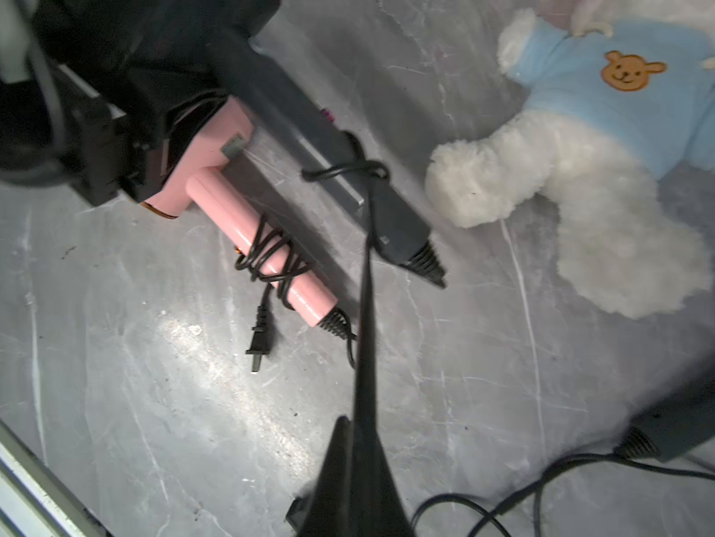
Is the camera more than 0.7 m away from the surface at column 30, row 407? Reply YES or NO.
NO.
